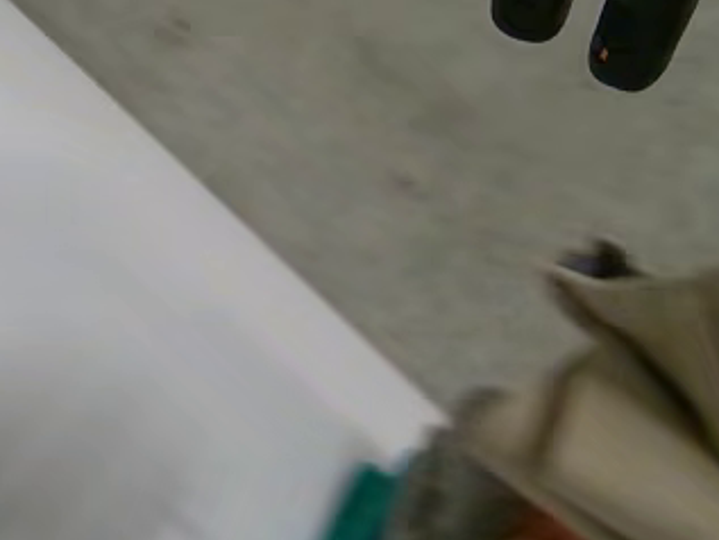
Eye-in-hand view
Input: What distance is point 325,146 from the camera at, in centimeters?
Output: approx. 67.4cm
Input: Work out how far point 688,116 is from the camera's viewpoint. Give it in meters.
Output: approx. 0.654m
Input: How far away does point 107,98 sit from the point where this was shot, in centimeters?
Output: approx. 65.9cm
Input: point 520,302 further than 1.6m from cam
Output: no
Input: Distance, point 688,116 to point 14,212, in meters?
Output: approx. 0.471m
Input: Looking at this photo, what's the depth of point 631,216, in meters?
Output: approx. 0.673m
